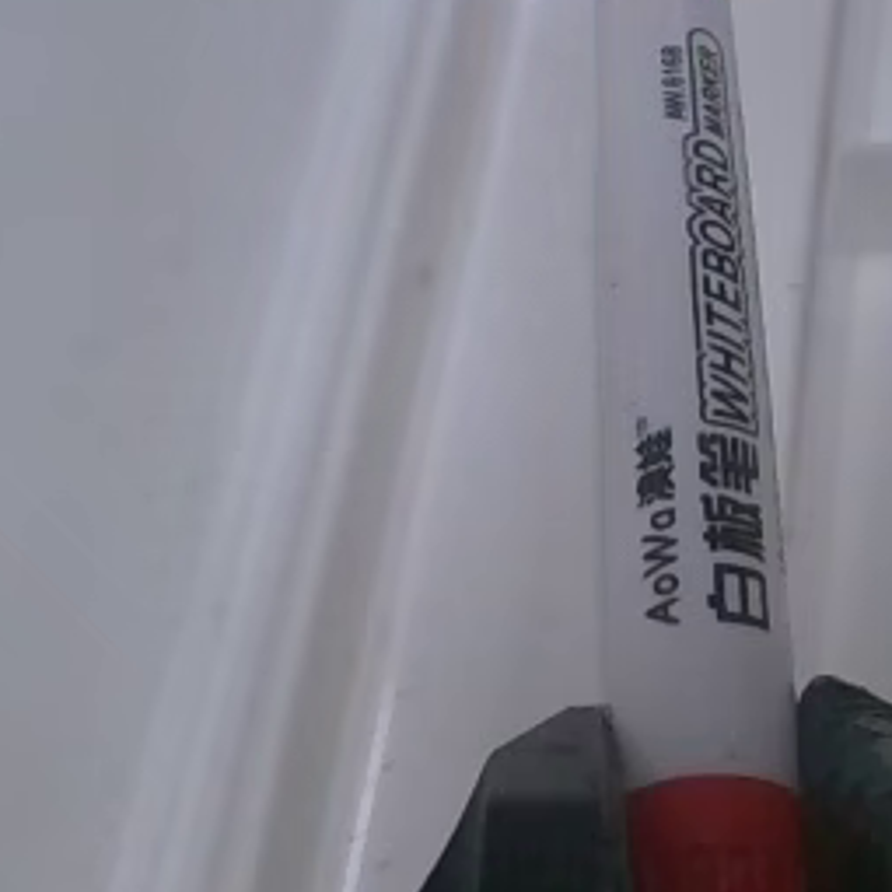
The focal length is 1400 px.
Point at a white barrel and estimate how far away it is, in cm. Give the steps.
Pixel: (680, 442)
Endpoints: (603, 625), (785, 615)
Size in the image = √((785 − 603)² + (625 − 615)²) = 182 px
True size ≈ 1.3 cm
Depth = focal length × true size / size in the image = 1400 × 1.3 / 182 = 10.0 cm
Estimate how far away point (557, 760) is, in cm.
8.7
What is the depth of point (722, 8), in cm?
12.9
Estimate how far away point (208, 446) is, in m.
0.161
